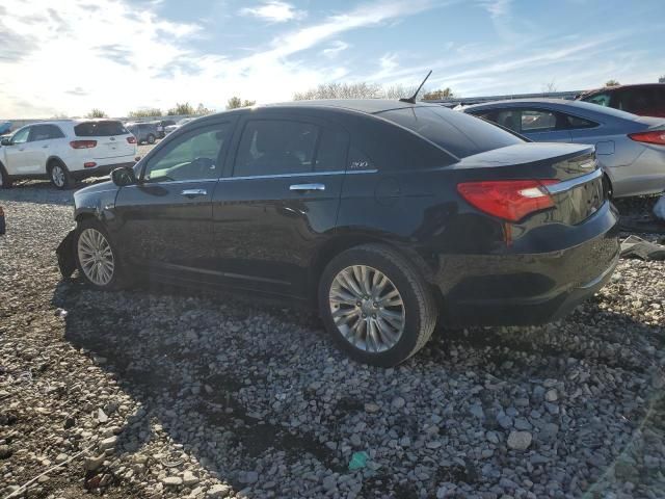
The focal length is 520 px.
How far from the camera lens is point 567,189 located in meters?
2.96

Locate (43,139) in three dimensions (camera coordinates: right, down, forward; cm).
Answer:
(-779, -295, 1403)

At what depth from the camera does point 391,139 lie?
3.28 meters

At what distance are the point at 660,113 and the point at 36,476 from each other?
32.8 feet

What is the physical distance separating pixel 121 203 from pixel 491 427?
3.69 meters

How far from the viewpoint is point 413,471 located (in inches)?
95.7

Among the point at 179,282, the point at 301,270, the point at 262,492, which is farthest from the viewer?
the point at 179,282

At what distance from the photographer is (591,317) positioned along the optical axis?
3752 millimetres

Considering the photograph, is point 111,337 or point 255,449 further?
point 111,337

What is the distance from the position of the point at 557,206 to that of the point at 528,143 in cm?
91

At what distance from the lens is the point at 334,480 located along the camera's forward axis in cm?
240

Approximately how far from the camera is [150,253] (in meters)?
4.64

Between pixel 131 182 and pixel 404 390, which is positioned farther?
pixel 131 182

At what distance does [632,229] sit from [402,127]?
13.6 ft

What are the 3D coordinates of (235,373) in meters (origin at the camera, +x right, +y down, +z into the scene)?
(-0.65, 0.83, 3.47)

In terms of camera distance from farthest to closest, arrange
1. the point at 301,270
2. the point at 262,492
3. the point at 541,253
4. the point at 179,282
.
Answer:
the point at 179,282, the point at 301,270, the point at 541,253, the point at 262,492

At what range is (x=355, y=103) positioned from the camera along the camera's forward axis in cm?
386

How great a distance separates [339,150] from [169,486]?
2.18 metres

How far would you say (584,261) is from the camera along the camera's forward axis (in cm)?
300

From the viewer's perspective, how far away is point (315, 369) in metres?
3.41

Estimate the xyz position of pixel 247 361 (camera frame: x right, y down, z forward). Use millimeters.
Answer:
(-588, 776, 3621)

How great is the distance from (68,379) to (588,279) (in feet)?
11.1

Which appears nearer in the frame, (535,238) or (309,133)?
(535,238)
